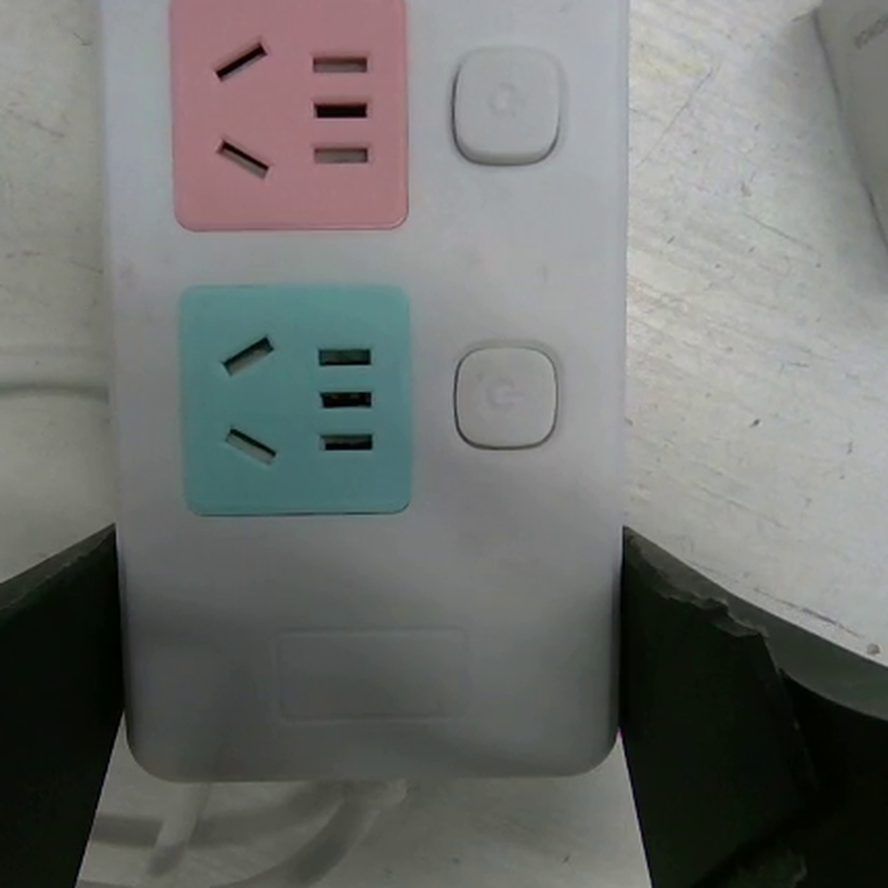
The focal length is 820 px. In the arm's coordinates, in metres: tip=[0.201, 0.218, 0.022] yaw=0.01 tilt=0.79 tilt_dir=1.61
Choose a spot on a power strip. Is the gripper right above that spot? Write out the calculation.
Power strip: at (364, 140)
Spot straight below the gripper: (375, 544)
Error right in the image: about 0.001 m
Error up in the image: about 0.064 m
Image right, in the arm's axes = (cos(yaw), sin(yaw)) = (cos(0.01), sin(0.01)) = (1.000, 0.010)
Image up, in the arm's axes = (-sin(yaw), cos(yaw)) = (-0.010, 1.000)
Move = error right * image right + error up * image up = 0.001 * (1.000, 0.010) + 0.064 * (-0.010, 1.000) = (0.000, 0.064) m
New position = tip + move = (0.201, 0.218) + (0.000, 0.064) = (0.201, 0.282) m
Distance to move = sqrt(0.000^2 + 0.064^2) = 0.064 m
Lined up (within 0.02 m)? 0.064 >= 0.02, so no
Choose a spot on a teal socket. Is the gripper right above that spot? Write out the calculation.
Teal socket: at (295, 370)
Spot straight below the gripper: (375, 544)
Error right in the image: about -0.010 m
Error up in the image: about 0.032 m
Image right, in the arm's axes = (cos(yaw), sin(yaw)) = (cos(0.01), sin(0.01)) = (1.000, 0.010)
Image up, in the arm's axes = (-sin(yaw), cos(yaw)) = (-0.010, 1.000)
Move = error right * image right + error up * image up = -0.010 * (1.000, 0.010) + 0.032 * (-0.010, 1.000) = (-0.010, 0.032) m
New position = tip + move = (0.201, 0.218) + (-0.010, 0.032) = (0.191, 0.250) m
Distance to move = sqrt((-0.010)^2 + 0.032^2) = 0.034 m
Lined up (within 0.02 m)? 0.034 >= 0.02, so no
